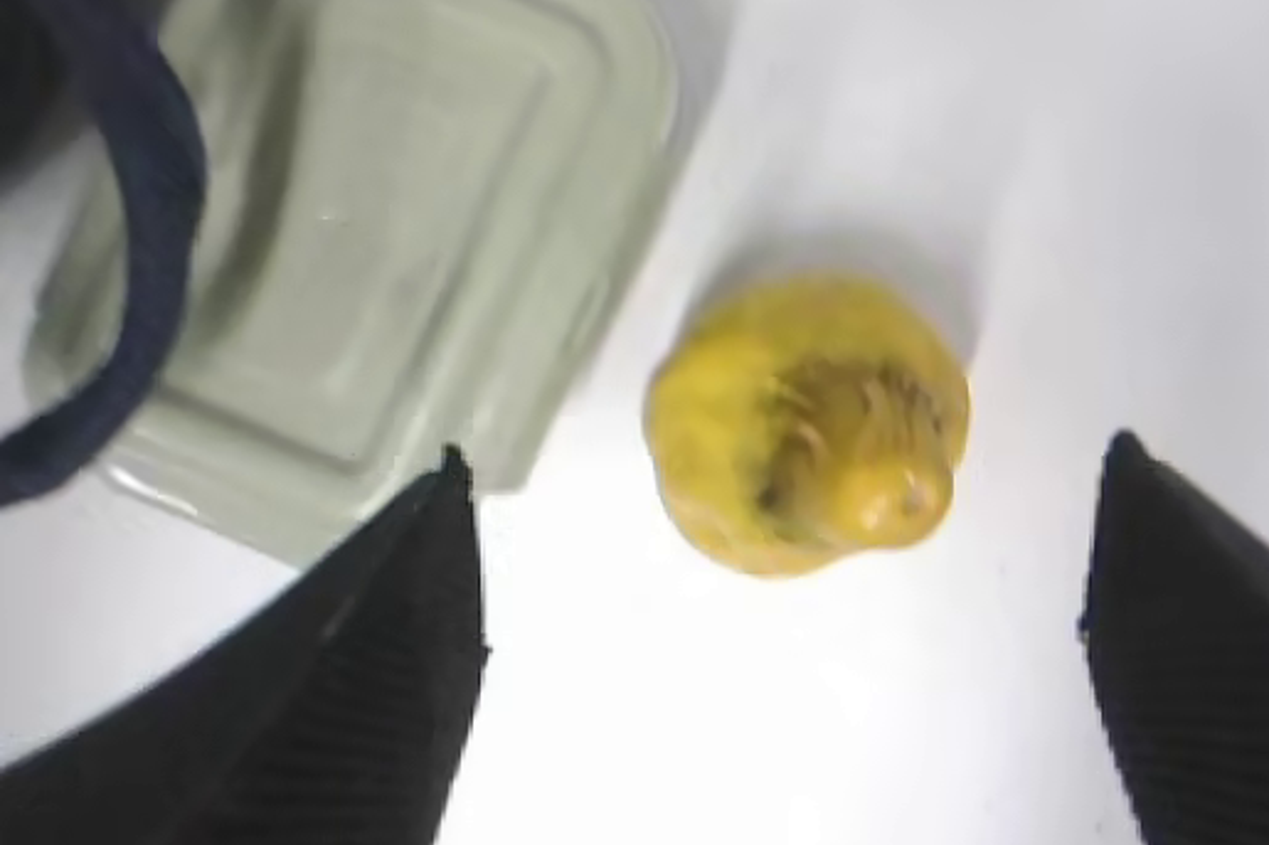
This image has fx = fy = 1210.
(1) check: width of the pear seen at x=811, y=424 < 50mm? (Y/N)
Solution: N
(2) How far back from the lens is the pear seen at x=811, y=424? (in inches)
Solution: Its depth is about 10.2in.
